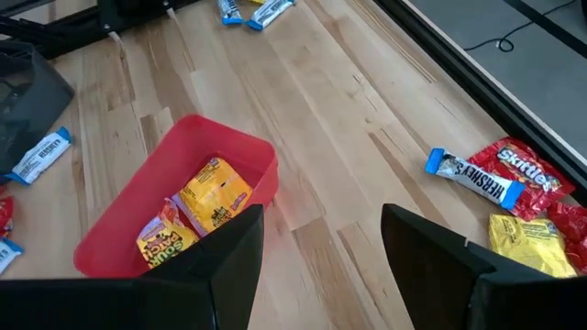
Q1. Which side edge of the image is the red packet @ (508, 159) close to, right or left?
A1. Right

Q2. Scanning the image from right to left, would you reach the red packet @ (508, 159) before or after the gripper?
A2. Before

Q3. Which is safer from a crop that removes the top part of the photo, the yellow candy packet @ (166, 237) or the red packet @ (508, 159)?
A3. The yellow candy packet

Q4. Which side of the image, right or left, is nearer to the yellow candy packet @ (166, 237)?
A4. Left

